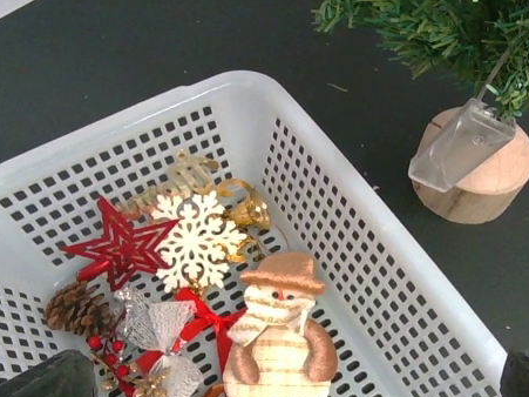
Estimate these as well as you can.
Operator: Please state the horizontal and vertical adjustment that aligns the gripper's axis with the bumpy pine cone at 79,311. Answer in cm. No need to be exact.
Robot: 16 cm left, then 13 cm down
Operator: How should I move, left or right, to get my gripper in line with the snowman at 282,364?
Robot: Left
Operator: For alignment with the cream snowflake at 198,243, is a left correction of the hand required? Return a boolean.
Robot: True
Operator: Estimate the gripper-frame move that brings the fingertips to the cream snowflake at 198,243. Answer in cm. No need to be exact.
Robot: 8 cm left, then 11 cm down, then 25 cm forward
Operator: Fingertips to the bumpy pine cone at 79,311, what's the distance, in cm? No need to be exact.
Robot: 29 cm
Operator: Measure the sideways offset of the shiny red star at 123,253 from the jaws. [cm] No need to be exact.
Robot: 14 cm left
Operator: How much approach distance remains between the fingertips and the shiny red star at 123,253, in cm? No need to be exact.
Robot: 24 cm
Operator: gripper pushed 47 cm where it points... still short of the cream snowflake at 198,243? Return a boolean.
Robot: False
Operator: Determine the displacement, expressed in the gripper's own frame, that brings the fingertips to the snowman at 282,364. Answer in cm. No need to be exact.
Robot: 2 cm left, then 17 cm down, then 18 cm forward
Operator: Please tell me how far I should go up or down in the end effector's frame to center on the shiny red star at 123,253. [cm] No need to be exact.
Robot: 11 cm down
